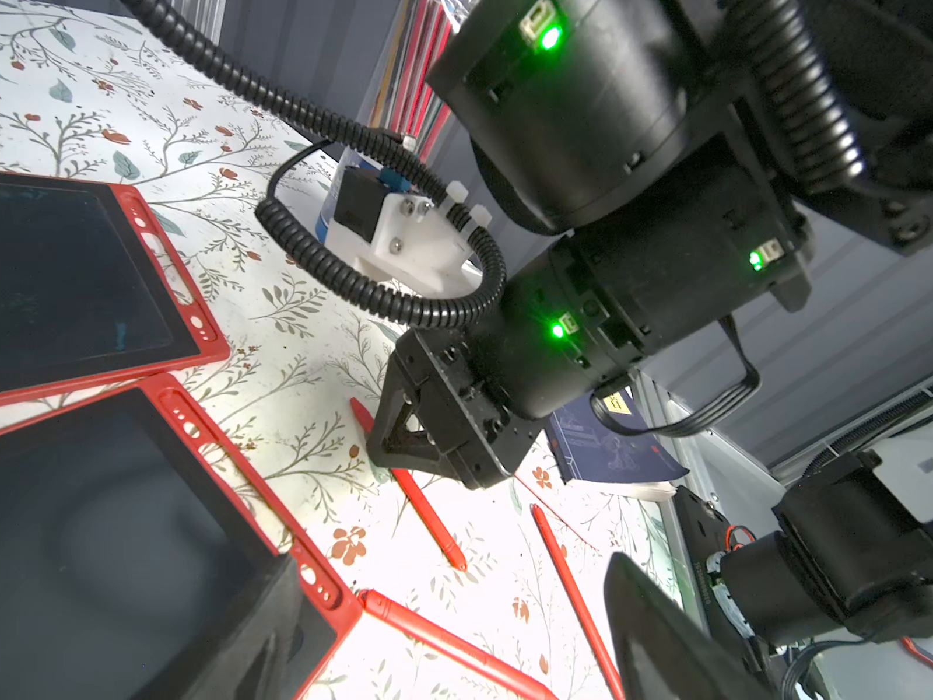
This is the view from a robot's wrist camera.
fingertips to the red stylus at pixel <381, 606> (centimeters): left: 3.1 / down: 8.9 / forward: 4.7
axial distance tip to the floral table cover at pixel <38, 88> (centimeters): 26.2
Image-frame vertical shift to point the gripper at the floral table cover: up
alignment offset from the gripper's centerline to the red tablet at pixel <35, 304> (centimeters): left: 19.0 / up: 2.4
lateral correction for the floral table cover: left
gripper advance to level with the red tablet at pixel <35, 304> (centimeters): 10.7
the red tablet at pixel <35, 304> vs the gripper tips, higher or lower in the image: higher
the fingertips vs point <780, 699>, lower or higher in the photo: higher
